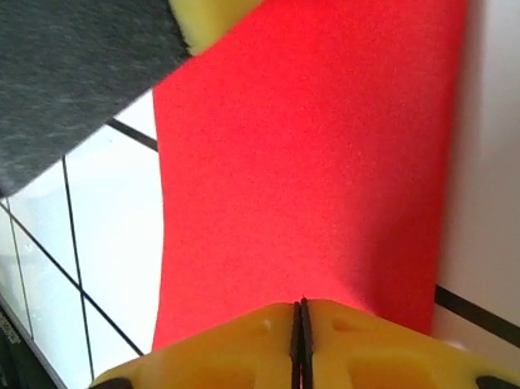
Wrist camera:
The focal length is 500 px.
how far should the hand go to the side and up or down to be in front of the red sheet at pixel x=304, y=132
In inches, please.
0.0 inches right, then 1.1 inches up.
